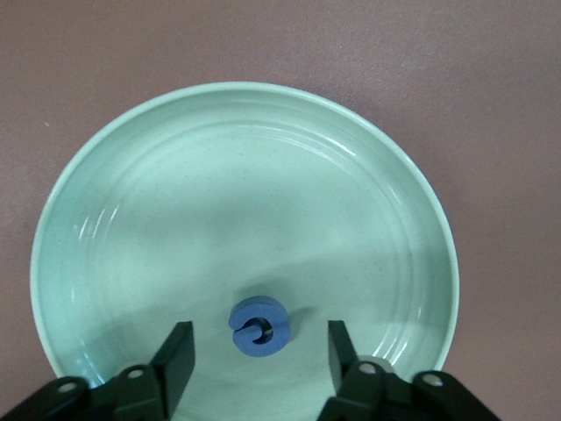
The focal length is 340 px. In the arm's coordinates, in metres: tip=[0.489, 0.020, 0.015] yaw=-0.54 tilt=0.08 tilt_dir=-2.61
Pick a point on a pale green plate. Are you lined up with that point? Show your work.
Pale green plate: pixel (224, 193)
Spot straight below the gripper: (262, 323)
Offset right in the image ≈ -0.018 m
Offset up in the image ≈ 0.067 m
Image right, in the arm's axes = (cos(yaw), sin(yaw)) = (cos(-0.54), sin(-0.54)) = (0.858, -0.514)
Image up, in the arm's axes = (-sin(yaw), cos(yaw)) = (0.514, 0.858)
Move = offset right × image right + offset up × image up = -0.018 × (0.858, -0.514) + 0.067 × (0.514, 0.858) = (0.019, 0.067) m
Goal = tip + move = (0.489, 0.020) + (0.019, 0.067) = (0.508, 0.087) m
Distance to move = √(0.019² + 0.067²) = 0.070 m
Lined up (within 0.02 m)? 0.070 ≥ 0.02, so no
